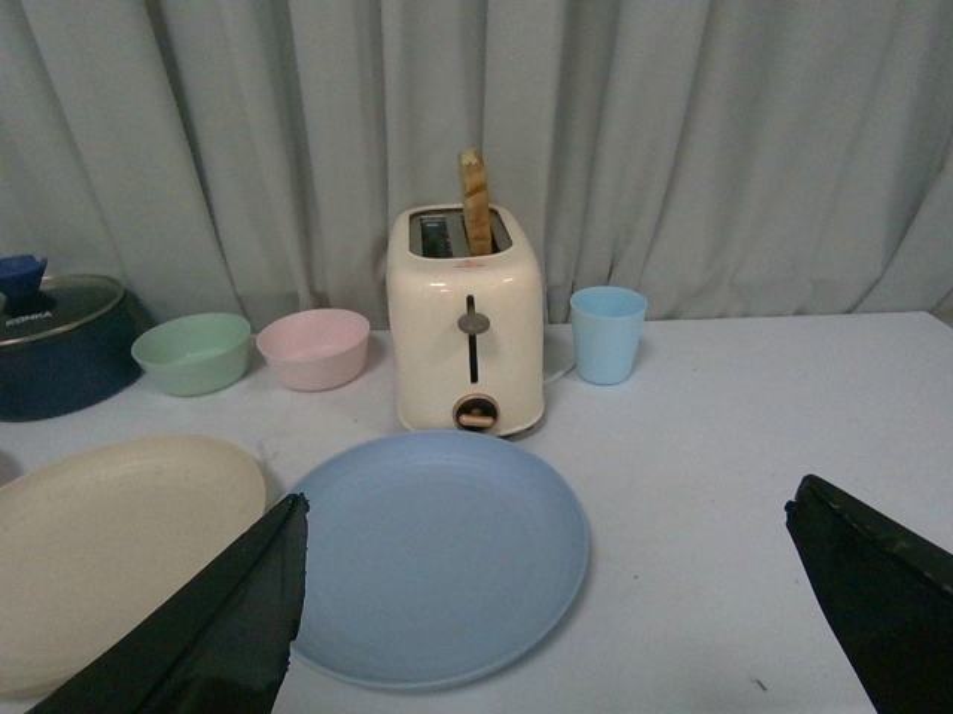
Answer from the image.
To center the blue plate at x=434, y=552 on the gripper's axis, what sideways and vertical motion is required? Adjust 4.0 centimetres left and 26.1 centimetres down.
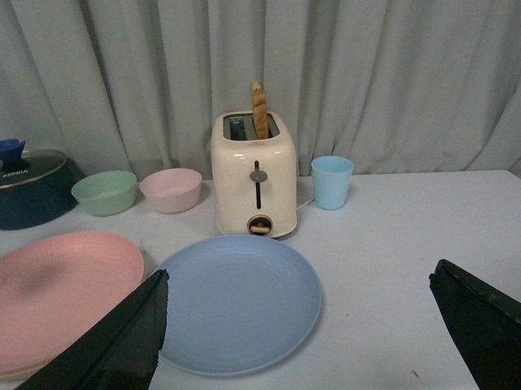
To center the blue plate at x=241, y=301 on the gripper's axis, what sideways and vertical motion is required? Adjust 3.4 centimetres left and 26.0 centimetres down.
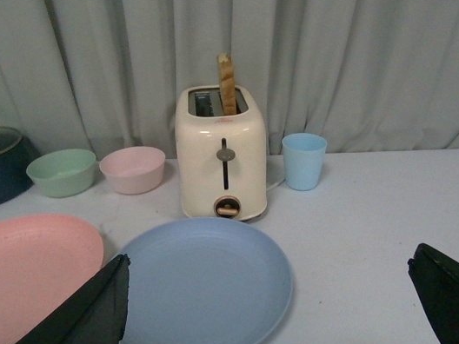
To center the blue plate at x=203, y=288 on the gripper's axis, what sideways and vertical motion is required? Adjust 3.9 centimetres left and 26.1 centimetres down.
